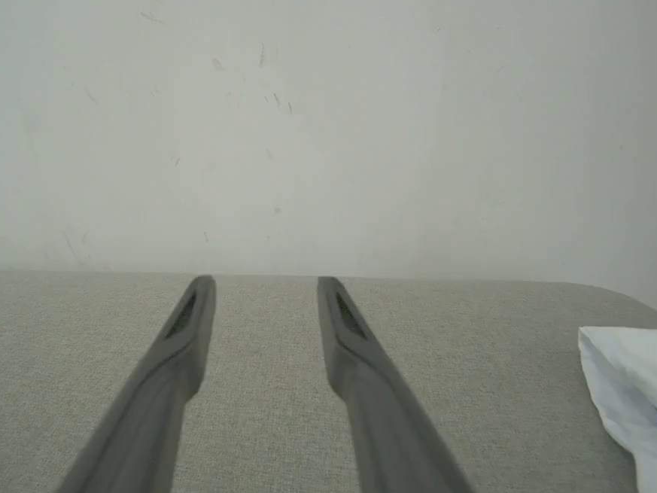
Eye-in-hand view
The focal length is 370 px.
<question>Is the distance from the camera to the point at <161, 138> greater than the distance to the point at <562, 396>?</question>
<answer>yes</answer>
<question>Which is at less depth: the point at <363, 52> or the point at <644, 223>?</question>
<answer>the point at <363, 52></answer>
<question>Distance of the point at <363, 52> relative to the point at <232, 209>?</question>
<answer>28.7 cm</answer>
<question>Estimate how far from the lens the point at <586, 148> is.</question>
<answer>53.2 cm</answer>
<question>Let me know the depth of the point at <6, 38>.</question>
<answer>44.5 cm</answer>
